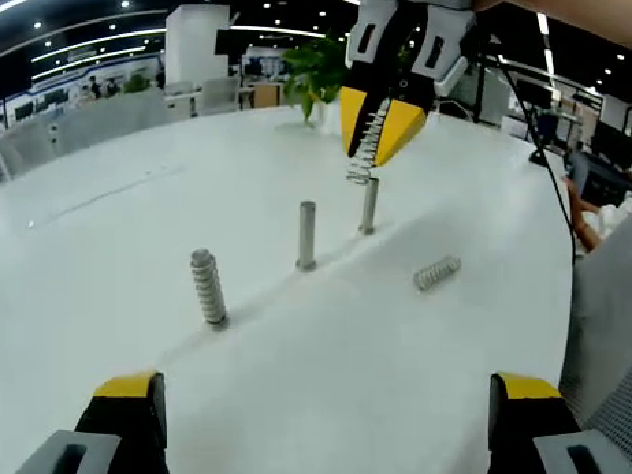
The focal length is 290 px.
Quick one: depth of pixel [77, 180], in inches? Somewhere near 17.7 in.
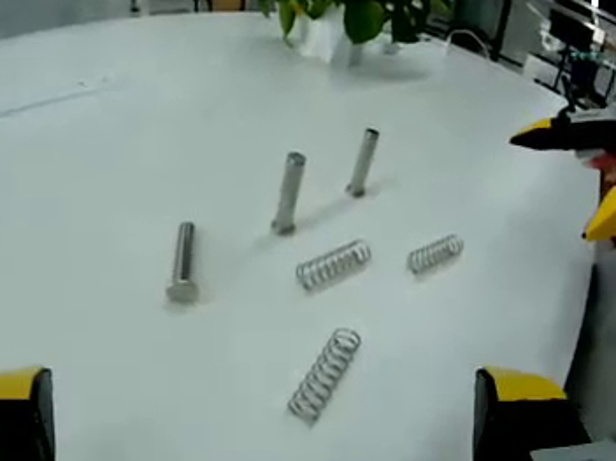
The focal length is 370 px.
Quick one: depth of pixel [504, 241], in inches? Somewhere near 12.4 in.
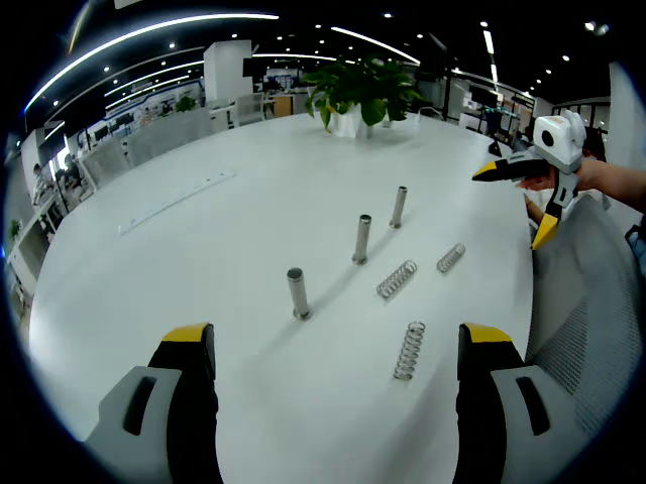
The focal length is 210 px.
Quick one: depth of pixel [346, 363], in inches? Somewhere near 6.0 in.
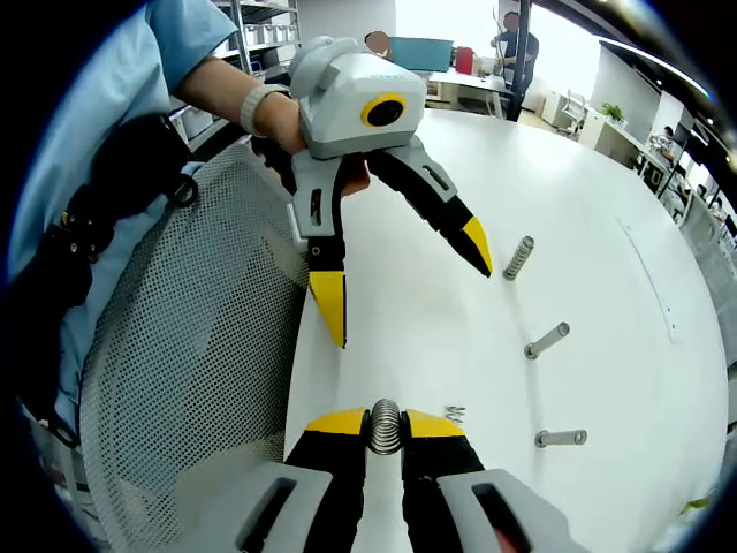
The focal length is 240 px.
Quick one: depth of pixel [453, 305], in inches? Somewhere near 9.2 in.
